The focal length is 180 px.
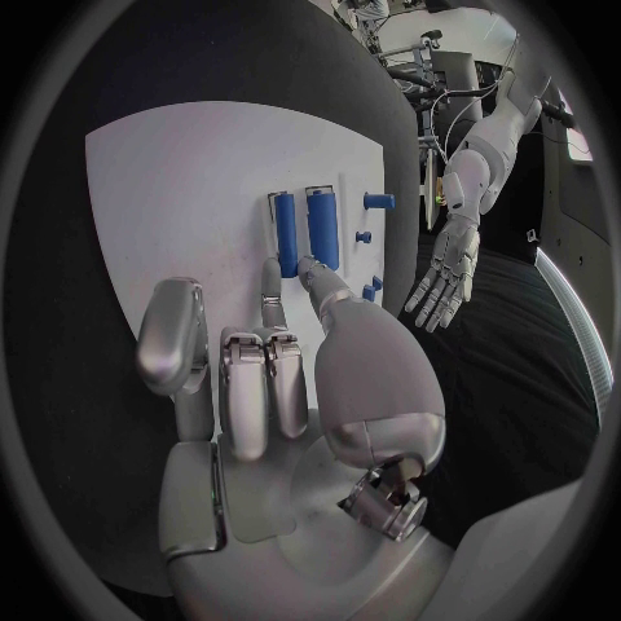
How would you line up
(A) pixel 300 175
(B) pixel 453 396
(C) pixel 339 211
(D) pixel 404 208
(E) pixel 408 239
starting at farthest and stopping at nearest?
1. (B) pixel 453 396
2. (E) pixel 408 239
3. (D) pixel 404 208
4. (C) pixel 339 211
5. (A) pixel 300 175

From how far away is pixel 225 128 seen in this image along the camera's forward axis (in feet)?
0.313

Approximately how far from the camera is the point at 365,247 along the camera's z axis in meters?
0.268

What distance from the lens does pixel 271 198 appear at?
12.4cm

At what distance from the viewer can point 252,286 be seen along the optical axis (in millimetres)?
144

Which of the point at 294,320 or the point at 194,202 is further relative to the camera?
the point at 294,320

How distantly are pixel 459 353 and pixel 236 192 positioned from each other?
1.150 metres

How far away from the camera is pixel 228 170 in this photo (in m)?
0.107

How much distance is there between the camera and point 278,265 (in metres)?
0.136

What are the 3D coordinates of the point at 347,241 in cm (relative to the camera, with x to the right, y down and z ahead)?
(5.5, -7.5, 22.4)

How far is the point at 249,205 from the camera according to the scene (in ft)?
0.412

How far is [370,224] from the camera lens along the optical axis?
26.6cm

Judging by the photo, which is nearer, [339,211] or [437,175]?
[339,211]

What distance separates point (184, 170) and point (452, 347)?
46.46 inches

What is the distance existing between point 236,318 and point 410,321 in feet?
3.710

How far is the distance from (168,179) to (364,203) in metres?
0.244

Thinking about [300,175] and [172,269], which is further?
[300,175]

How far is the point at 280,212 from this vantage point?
0.397 ft

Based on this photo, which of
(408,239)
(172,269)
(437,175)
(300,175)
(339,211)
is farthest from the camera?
(437,175)

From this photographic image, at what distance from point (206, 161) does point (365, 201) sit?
21.5cm

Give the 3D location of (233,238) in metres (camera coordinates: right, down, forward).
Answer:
(-0.057, -0.044, 0.123)

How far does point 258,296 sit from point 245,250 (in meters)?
0.035

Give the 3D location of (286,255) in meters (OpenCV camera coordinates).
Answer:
(-0.016, -0.035, 0.134)
